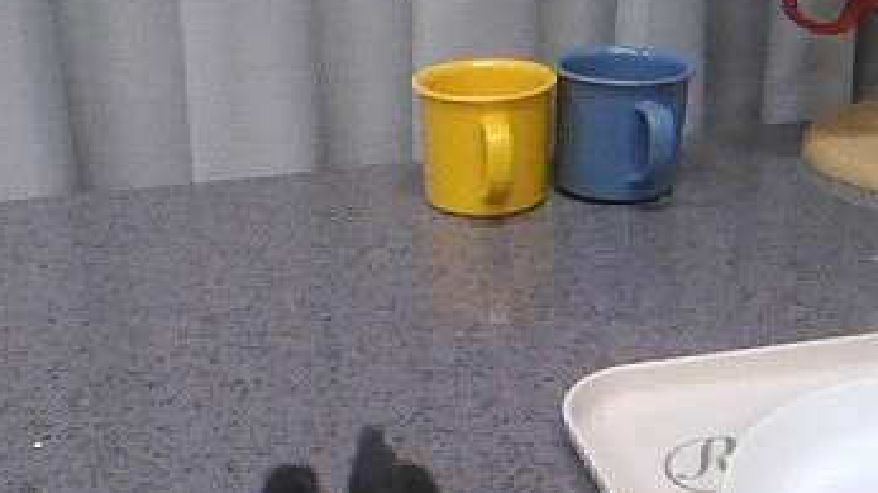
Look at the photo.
How much jaw opening does the yellow mug located at (489, 104) require? Give it in centimeters. Just the number. 6.5
How far is the yellow mug located at (489, 104) from me, looking through this camera? Give it in centimeters. Just the number. 62.6
